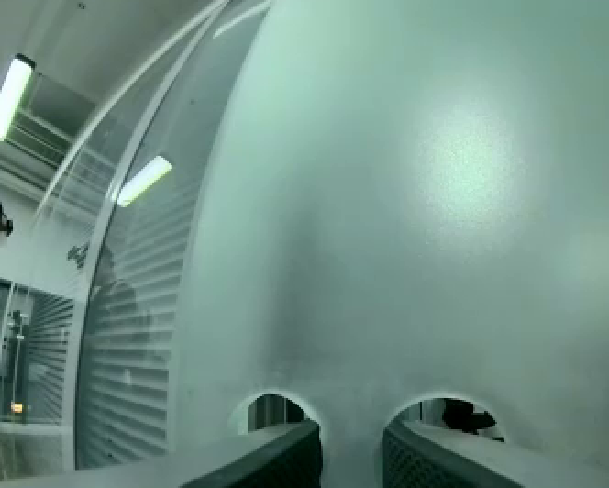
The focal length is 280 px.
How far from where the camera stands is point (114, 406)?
28.2 centimetres

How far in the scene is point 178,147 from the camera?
0.430m

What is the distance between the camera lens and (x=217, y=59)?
1.792 feet

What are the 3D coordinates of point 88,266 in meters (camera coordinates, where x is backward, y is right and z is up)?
(-0.479, -0.417, -0.032)

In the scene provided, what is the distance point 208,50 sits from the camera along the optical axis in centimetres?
65.3

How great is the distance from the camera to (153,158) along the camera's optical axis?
48.8cm

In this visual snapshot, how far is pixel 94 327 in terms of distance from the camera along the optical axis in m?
0.388

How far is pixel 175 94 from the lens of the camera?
61.0 centimetres

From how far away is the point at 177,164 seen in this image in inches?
16.04
